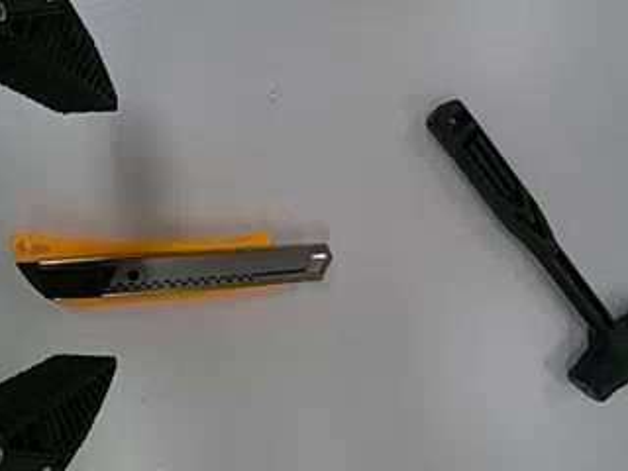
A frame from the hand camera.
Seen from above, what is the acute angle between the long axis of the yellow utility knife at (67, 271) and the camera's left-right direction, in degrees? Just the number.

1

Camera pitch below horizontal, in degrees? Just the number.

74

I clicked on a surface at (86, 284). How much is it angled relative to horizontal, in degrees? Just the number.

3

